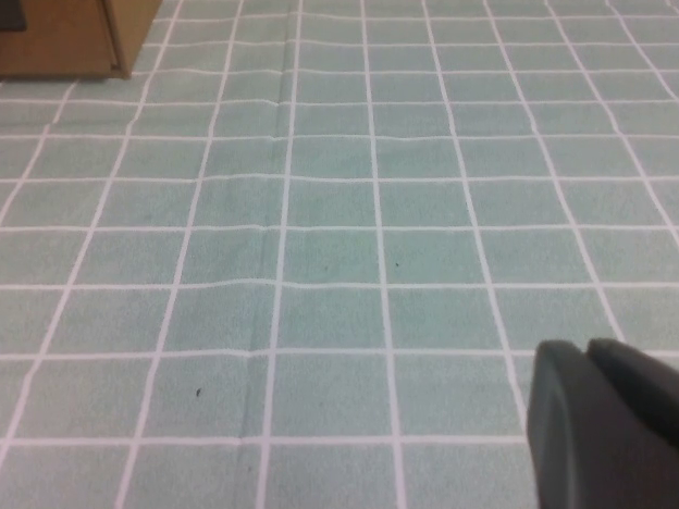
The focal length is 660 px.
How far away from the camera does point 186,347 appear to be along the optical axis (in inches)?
10.70

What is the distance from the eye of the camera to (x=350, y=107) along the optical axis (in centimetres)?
40.7

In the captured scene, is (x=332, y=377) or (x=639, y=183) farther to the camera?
(x=639, y=183)

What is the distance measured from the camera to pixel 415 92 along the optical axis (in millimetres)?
419

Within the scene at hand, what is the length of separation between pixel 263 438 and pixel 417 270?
10.9cm

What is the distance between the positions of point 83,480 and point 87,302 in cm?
8.6

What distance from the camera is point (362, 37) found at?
0.477 metres

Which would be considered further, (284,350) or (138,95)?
(138,95)

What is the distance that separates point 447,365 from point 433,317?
26 millimetres

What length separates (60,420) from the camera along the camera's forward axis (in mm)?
247

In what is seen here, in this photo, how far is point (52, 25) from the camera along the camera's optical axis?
0.400m

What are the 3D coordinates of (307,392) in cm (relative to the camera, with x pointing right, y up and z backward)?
(-1.3, -5.4, -25.6)

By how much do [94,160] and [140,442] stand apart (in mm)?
187

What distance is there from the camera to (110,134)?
38.5 centimetres

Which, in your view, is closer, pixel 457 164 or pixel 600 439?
pixel 600 439

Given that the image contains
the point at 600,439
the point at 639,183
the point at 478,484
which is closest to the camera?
the point at 600,439

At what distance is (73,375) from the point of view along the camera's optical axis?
0.262 meters

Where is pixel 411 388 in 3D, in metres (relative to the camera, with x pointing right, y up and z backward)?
(0.028, -0.053, -0.257)

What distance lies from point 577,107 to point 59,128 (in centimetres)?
31.1

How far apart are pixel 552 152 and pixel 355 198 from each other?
11.8 cm

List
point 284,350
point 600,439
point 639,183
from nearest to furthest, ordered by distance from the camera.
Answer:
1. point 600,439
2. point 284,350
3. point 639,183

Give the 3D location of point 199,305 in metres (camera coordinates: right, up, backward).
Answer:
(-0.062, -0.022, -0.288)

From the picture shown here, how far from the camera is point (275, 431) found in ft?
0.798
